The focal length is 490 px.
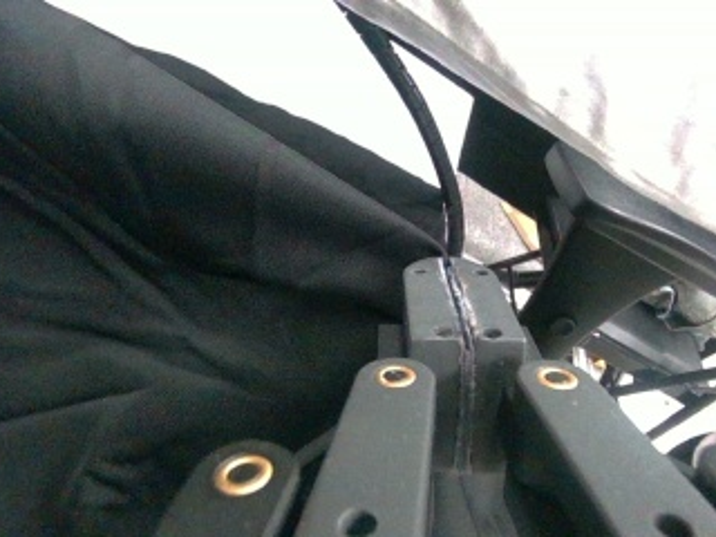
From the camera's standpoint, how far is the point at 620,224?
1.025 feet

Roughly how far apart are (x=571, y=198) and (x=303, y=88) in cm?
19.1

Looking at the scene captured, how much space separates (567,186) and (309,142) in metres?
0.18

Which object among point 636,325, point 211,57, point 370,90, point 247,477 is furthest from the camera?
point 636,325

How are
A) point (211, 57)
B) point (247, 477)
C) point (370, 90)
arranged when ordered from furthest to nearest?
point (370, 90) > point (211, 57) > point (247, 477)

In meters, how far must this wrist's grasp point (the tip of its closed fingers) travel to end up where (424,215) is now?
0.18

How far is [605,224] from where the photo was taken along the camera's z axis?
12.26 inches

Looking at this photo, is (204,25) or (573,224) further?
(573,224)

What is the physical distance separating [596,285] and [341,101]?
0.25 m

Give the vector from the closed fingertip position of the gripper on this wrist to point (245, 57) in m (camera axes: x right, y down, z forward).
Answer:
(-0.089, -0.137, 0.192)

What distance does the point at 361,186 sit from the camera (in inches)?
10.95

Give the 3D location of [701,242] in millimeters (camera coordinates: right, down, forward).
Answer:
(260, -20, 343)

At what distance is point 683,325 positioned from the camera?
0.85 m

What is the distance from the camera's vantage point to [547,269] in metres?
0.40

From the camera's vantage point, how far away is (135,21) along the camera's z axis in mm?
275

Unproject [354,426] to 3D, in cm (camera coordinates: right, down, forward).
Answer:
(0.0, 2.1, 6.5)

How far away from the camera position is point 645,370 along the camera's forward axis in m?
0.82

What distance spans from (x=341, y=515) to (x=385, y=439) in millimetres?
13

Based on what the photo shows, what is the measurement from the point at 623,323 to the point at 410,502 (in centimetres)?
89.2

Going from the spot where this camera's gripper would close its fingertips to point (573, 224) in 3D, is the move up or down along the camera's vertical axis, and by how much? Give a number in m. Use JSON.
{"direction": "up", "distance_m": 0.042}

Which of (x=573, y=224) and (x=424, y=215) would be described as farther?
(x=573, y=224)

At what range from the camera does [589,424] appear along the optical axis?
0.06 m

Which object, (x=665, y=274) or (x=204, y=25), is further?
(x=665, y=274)

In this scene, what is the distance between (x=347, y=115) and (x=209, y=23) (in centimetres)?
9.9

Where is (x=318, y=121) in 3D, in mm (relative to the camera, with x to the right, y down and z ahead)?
(-23, -90, 302)

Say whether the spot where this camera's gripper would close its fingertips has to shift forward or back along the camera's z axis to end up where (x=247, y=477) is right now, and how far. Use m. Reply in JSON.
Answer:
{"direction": "back", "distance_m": 0.053}

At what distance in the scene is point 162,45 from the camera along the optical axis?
27.4 centimetres
